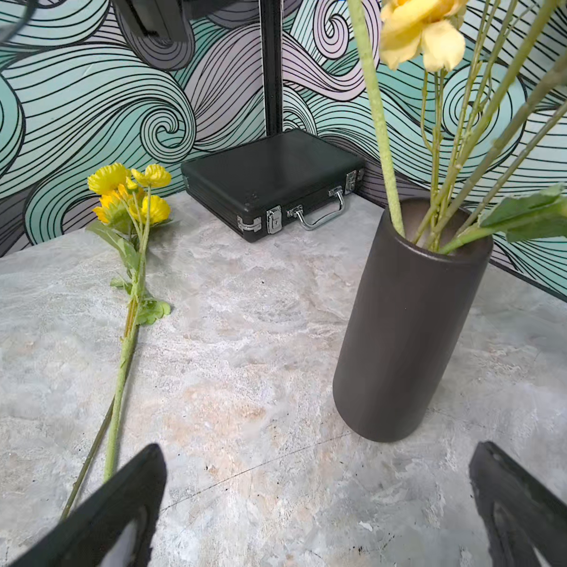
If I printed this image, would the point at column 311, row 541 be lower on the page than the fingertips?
Yes.
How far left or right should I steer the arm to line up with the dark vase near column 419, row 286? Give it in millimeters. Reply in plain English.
The horizontal offset in the image from the tool tip to the dark vase near column 419, row 286 is 69 mm to the right.
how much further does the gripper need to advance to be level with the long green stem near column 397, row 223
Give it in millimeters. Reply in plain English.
Along the tool axis, the long green stem near column 397, row 223 sits beyond the tool tip by 147 mm.
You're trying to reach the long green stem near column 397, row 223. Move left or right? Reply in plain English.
Relative to the end effector, the long green stem near column 397, row 223 falls on the right.
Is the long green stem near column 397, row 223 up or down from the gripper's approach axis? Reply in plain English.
For pointing at the long green stem near column 397, row 223, the required vertical shift in the gripper's own frame is up.
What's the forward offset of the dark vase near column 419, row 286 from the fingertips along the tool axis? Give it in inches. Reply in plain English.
The dark vase near column 419, row 286 lies ahead of the gripper tips, along the gripper axis, by 5 in.
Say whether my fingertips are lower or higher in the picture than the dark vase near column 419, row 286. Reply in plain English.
The fingertips are lower in the picture.
